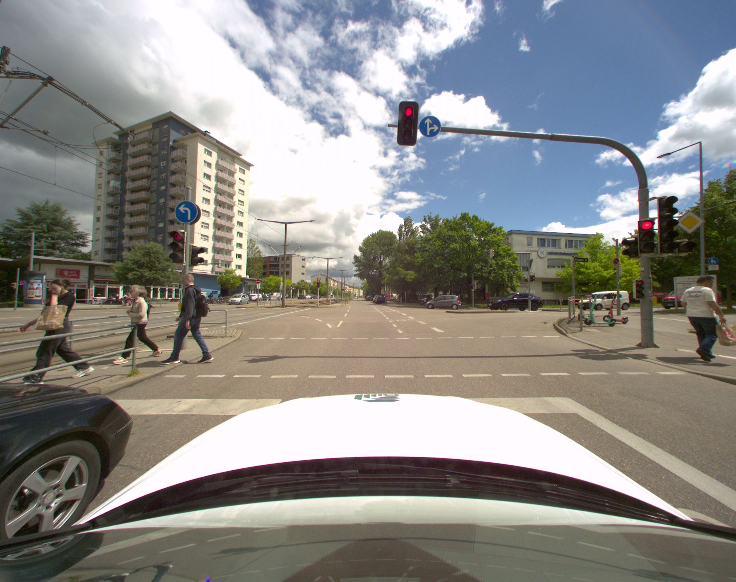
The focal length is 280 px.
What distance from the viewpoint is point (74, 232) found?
57381 millimetres

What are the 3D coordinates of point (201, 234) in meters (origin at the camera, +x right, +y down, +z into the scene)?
(-38.09, -11.92, 61.03)

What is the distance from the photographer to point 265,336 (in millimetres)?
9499

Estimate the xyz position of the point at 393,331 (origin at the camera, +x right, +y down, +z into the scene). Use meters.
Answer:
(0.78, 1.61, 10.63)

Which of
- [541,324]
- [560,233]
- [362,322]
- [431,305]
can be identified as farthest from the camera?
[560,233]

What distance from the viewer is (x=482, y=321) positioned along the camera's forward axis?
1411cm

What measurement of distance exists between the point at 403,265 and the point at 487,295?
14.9 metres

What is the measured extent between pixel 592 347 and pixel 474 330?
13.3 feet

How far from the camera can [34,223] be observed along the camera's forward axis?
169 feet

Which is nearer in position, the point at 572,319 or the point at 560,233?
the point at 572,319

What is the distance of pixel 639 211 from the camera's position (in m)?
6.98

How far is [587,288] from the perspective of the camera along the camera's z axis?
132ft

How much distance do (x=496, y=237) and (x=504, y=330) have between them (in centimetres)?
2563

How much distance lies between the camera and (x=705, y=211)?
660 inches

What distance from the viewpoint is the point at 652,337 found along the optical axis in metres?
8.16

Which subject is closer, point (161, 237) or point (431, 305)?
point (431, 305)

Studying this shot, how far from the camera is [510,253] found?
3587cm

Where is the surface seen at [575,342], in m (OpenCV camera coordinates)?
(5.79, 1.49, 7.88)

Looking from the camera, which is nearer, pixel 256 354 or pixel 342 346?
pixel 256 354

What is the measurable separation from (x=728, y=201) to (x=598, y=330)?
15990 millimetres

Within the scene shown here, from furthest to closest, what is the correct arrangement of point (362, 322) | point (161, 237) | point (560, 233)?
1. point (161, 237)
2. point (560, 233)
3. point (362, 322)

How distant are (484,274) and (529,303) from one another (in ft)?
44.7

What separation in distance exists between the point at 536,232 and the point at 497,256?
11274 mm
